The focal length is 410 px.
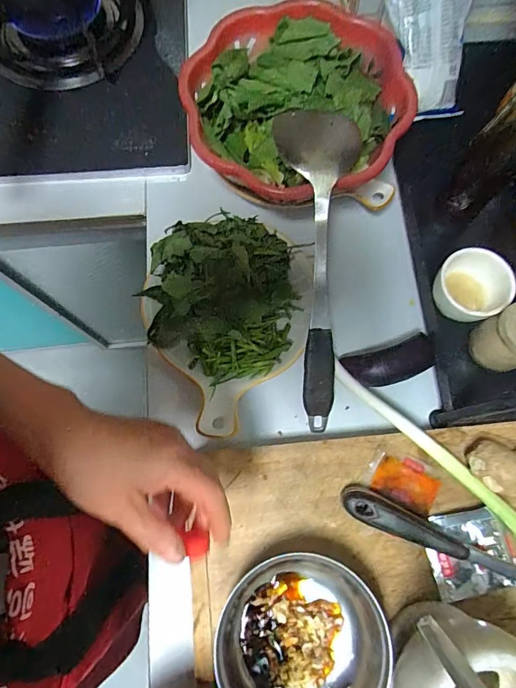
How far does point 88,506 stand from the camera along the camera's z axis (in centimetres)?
24.8

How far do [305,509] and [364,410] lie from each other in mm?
123

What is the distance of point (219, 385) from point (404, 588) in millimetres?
259

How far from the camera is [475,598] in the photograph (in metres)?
0.376

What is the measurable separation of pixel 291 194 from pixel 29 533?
374 millimetres

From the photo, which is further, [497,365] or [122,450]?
[497,365]

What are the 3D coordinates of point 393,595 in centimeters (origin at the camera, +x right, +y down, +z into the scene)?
(12.4, 23.1, 37.6)

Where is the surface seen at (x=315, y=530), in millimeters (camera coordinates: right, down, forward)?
(55, 178, 392)

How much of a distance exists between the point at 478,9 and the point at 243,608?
739mm

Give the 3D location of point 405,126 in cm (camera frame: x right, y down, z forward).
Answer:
(15.4, -22.8, 43.1)

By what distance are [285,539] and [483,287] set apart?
1.075 feet

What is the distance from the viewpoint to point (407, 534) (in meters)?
0.370

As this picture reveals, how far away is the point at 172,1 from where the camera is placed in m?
0.752

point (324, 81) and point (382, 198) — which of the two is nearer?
point (324, 81)

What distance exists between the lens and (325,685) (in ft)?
1.139

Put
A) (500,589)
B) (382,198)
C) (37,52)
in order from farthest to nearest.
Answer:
(37,52) → (382,198) → (500,589)

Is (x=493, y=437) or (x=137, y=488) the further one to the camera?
(x=493, y=437)

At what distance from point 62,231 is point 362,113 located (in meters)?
0.407

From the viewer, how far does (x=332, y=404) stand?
44.8 cm

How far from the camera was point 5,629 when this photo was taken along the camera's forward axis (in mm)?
274

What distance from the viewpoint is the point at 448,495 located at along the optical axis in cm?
39.8

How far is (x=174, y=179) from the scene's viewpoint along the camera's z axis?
21.40 inches

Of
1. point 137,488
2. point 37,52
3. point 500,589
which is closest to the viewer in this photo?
point 137,488
